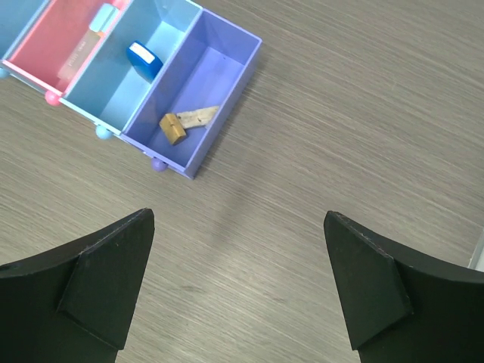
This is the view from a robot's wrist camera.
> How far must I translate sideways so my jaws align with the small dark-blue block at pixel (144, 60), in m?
0.109 m to the left.
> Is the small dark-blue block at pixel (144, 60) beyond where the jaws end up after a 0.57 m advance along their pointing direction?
No.
